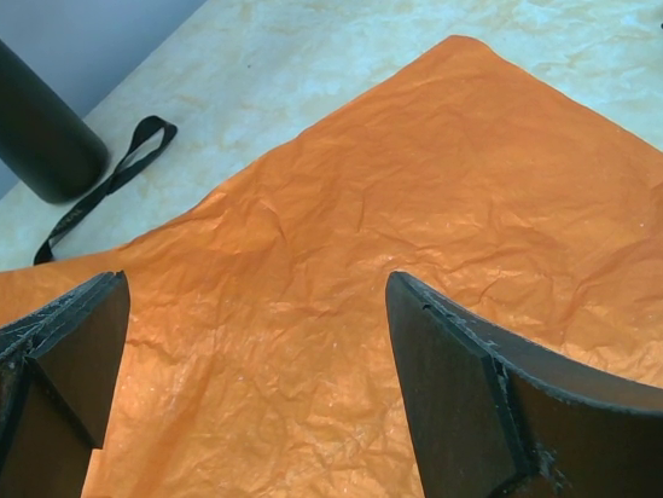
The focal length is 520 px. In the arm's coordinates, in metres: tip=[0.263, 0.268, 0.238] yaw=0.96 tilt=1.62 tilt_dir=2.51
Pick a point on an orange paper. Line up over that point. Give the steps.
Orange paper: pixel (467, 183)
Going straight down, the gripper lands at: (403, 489)
Gap right in the picture ~ 0.090 m
Gap up in the picture ~ 0.208 m
Picture right, in the arm's axes = (cos(yaw), sin(yaw)) = (cos(0.96), sin(0.96)) = (0.574, 0.819)
Picture up, in the arm's axes = (-sin(yaw), cos(yaw)) = (-0.819, 0.574)
Move = gap right * picture right + gap up * picture up = 0.090 * (0.574, 0.819) + 0.208 * (-0.819, 0.574) = (-0.119, 0.193) m
Target = tip + move = (0.263, 0.268) + (-0.119, 0.193) = (0.144, 0.461) m
Distance to move = sqrt((-0.119)**2 + 0.193**2) = 0.227 m
Lined up already (within 0.02 m)? 0.227 >= 0.02, so no
